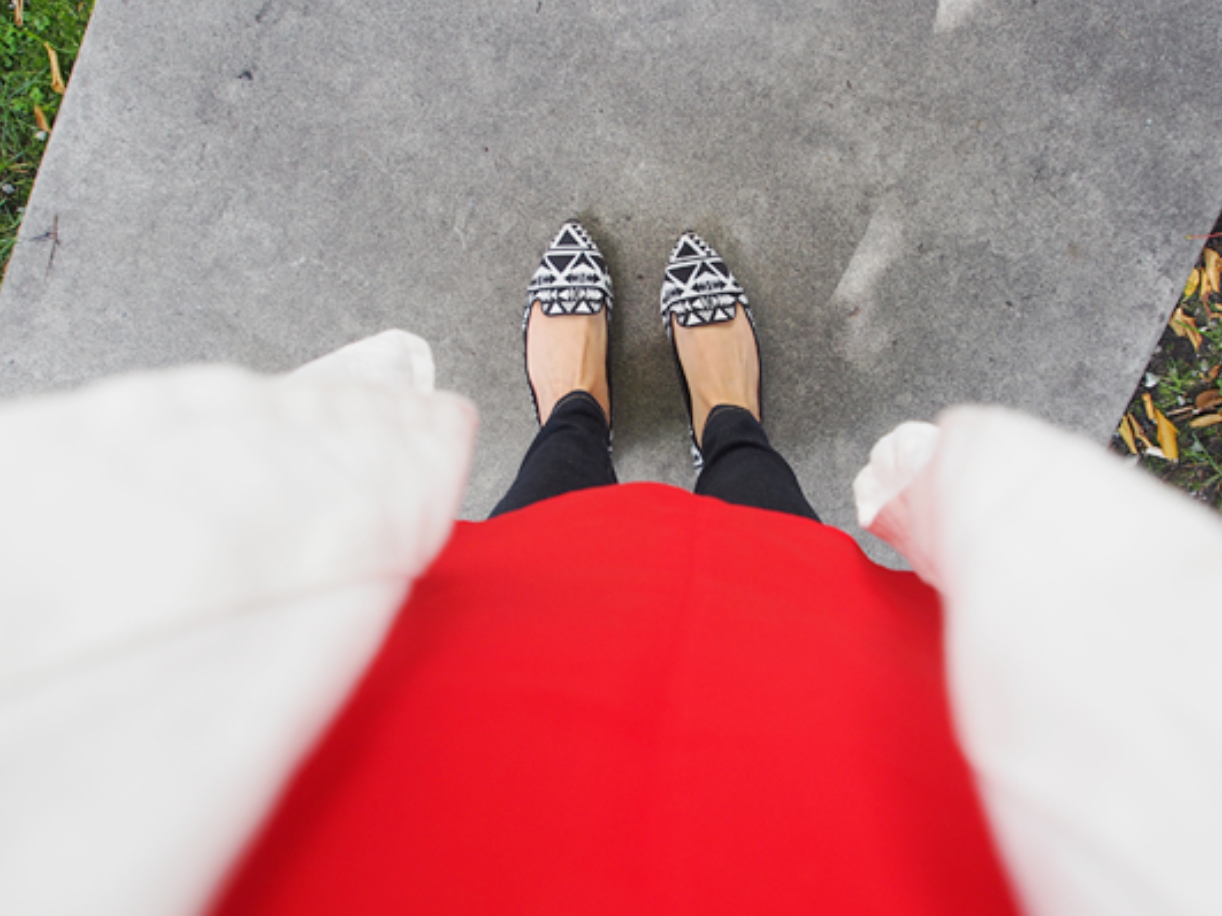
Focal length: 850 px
The black and white patterned shoe at (698, 307) is approximately 9 cm in width.
The physical length of the black and white patterned shoe at (698, 307) comes to roughly 24 cm.
